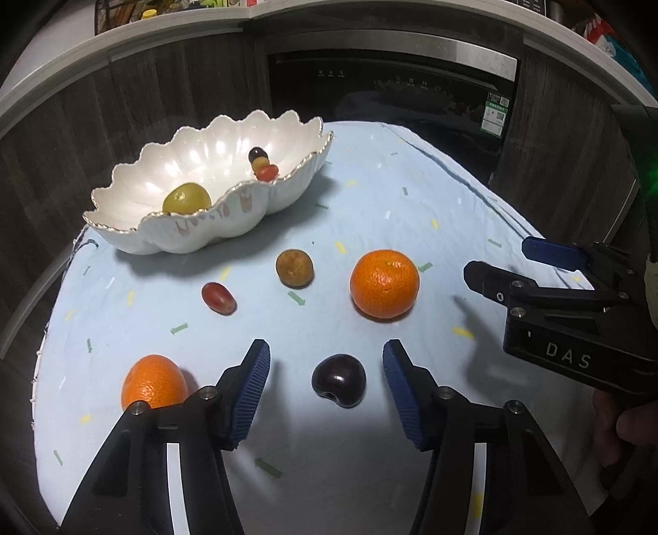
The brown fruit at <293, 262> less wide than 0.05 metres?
Yes
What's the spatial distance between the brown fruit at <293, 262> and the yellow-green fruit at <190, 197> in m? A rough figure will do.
0.12 metres
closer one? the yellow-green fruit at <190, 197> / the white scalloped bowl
The yellow-green fruit
